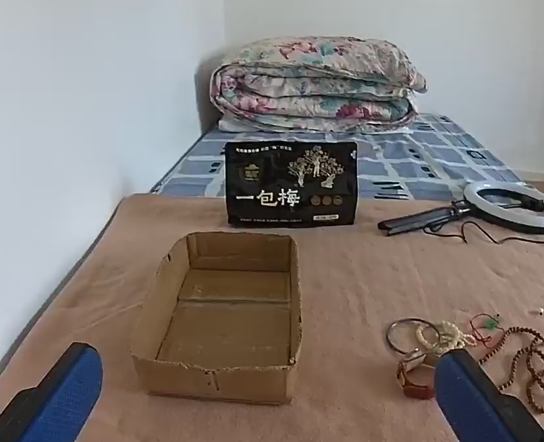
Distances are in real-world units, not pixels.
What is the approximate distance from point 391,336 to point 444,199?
19.52 inches

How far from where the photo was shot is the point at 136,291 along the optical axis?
55.3cm

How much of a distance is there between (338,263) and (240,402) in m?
0.296

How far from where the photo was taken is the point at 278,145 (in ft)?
2.256

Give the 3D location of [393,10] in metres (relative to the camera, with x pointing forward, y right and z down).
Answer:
(1.552, 0.531, -0.923)

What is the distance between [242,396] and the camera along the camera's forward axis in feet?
1.232

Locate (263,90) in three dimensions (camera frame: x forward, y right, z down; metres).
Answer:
(1.301, -0.028, -0.432)

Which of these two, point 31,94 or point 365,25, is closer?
point 31,94

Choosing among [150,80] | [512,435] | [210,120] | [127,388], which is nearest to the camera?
[512,435]

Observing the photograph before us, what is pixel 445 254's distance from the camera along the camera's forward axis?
0.636 m

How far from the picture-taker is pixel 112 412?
1.207ft

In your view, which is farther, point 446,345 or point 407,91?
point 407,91

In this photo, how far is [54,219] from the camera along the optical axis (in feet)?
1.850

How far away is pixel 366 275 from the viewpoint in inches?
23.15

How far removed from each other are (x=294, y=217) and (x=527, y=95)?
64.53 inches

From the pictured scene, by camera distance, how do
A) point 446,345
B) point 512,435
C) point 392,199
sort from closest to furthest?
point 512,435, point 446,345, point 392,199

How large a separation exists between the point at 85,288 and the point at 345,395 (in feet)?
1.303

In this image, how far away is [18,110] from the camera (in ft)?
1.506

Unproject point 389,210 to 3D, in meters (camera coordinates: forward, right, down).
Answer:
(0.774, 0.230, -0.022)

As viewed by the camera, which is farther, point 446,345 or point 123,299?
point 123,299

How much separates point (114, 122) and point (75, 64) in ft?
0.585

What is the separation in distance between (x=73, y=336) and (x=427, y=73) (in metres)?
1.735

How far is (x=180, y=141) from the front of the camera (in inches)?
45.70
